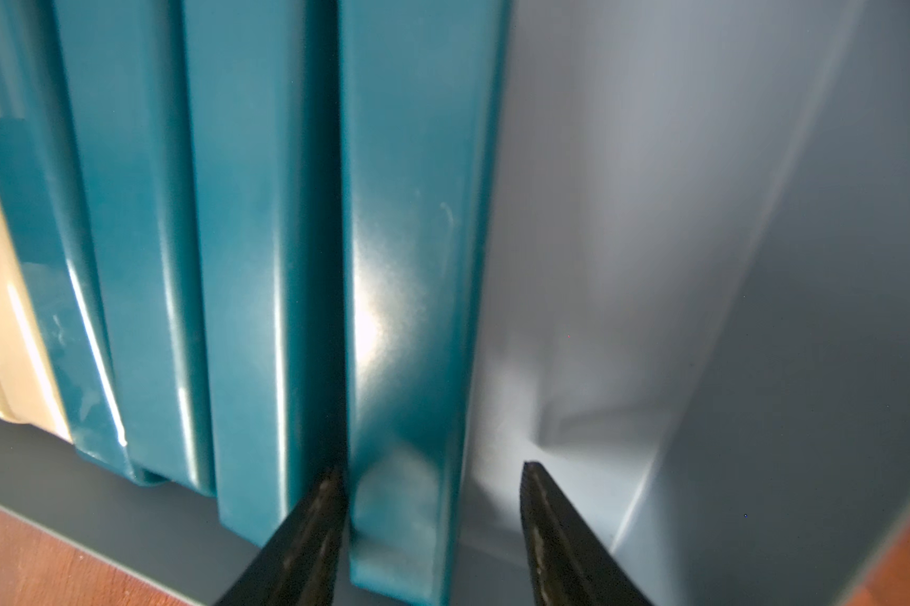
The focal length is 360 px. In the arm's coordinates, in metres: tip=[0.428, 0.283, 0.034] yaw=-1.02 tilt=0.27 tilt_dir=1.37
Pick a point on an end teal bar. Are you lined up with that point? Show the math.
End teal bar: pixel (411, 248)
Where the gripper would land: (443, 490)
Offset right in the image: about -0.003 m
Offset up in the image: about 0.063 m
Image right, in the arm's axes = (cos(yaw), sin(yaw)) = (cos(-1.02), sin(-1.02)) = (0.523, -0.852)
Image up, in the arm's axes = (-sin(yaw), cos(yaw)) = (0.852, 0.523)
Move = offset right * image right + offset up * image up = -0.003 * (0.523, -0.852) + 0.063 * (0.852, 0.523) = (0.052, 0.036) m
Goal = tip + move = (0.428, 0.283) + (0.052, 0.036) = (0.480, 0.319) m
Length of the move = sqrt(0.052^2 + 0.036^2) = 0.063 m
Lined up (within 0.02 m)? 0.063 >= 0.02, so no
